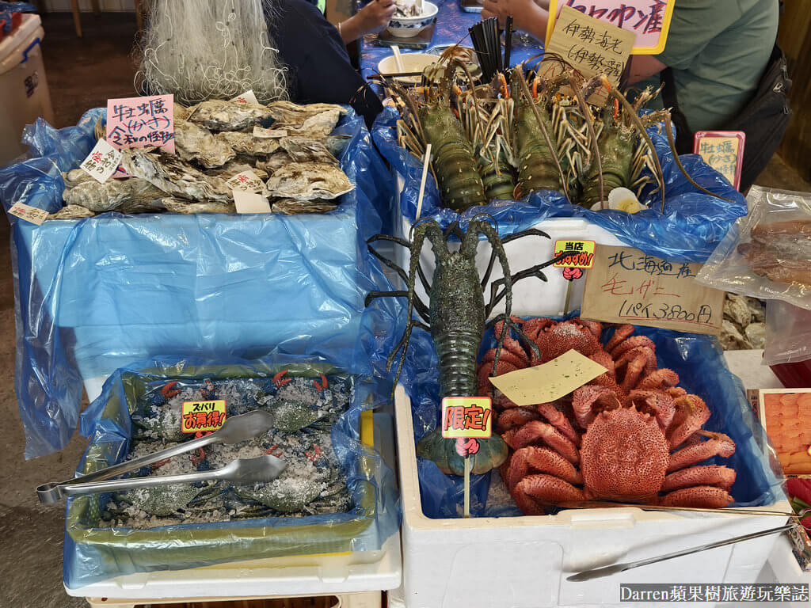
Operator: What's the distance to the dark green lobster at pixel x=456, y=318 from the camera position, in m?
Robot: 1.21 m
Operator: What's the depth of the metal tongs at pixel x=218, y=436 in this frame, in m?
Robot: 1.16 m
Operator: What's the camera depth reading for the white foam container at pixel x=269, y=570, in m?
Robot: 1.09 m
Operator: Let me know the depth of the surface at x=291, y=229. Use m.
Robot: 1.23 m
